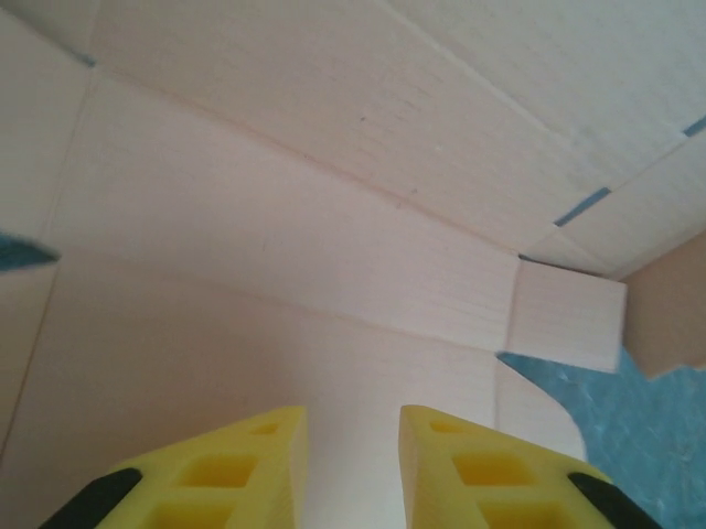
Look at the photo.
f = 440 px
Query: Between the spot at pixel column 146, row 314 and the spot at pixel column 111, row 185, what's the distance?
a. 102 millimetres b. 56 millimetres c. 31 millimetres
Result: c
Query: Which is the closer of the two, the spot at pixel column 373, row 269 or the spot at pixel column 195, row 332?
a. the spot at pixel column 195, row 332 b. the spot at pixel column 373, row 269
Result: a
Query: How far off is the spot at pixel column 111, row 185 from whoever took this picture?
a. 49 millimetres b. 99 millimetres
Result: b
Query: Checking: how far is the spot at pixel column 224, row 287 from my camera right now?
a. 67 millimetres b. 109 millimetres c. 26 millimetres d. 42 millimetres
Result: b
